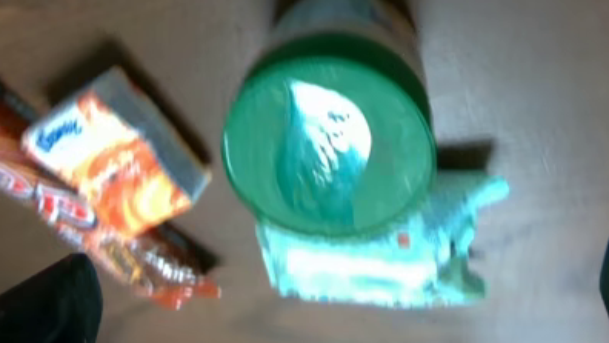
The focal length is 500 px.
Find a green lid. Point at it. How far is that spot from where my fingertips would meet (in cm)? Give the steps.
Where the fingertips would meet: at (337, 289), depth ≈ 9.5 cm
Green lid: at (328, 133), depth ≈ 14.7 cm
Ahead = object depth − fingertip depth = 14.7 − 9.5 = 5.2 cm
Right of the fingertips ≈ -0.3 cm
Down from the fingertips ≈ -2.7 cm
Distance = √(ahead² + right² + down²) = √(5.2² + (-0.3)² + (-2.7)²) = 5.9 cm
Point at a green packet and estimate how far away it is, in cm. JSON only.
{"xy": [402, 268], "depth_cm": 23.3}
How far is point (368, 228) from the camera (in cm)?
15.9
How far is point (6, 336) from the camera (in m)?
0.071
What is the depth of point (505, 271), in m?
0.275
